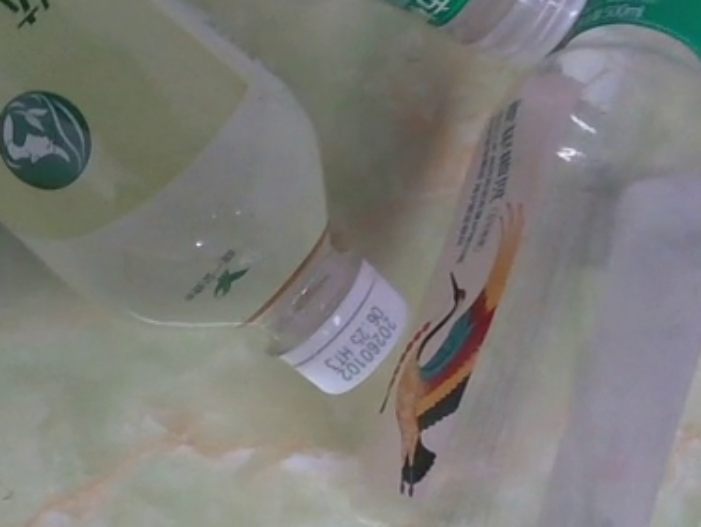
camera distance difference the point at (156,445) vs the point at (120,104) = 55 mm
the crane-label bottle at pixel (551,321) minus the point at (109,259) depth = 27 mm
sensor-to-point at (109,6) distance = 135 mm
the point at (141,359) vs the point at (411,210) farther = the point at (411,210)
